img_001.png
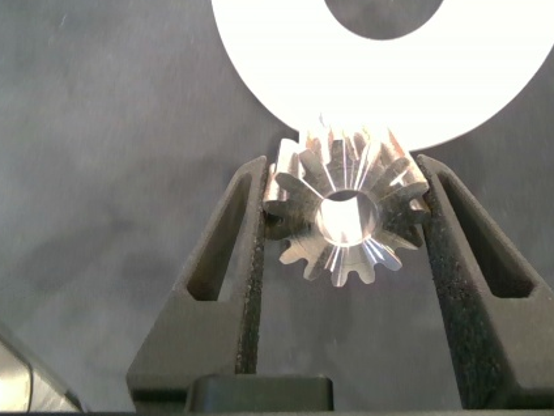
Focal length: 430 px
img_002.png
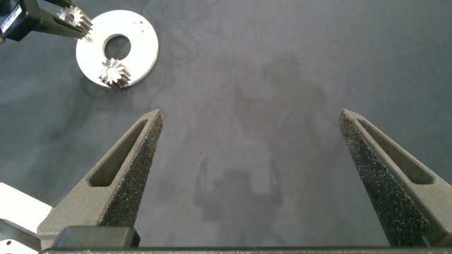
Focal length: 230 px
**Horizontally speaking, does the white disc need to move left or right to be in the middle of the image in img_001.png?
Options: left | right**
left

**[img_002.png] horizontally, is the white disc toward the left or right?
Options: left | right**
left

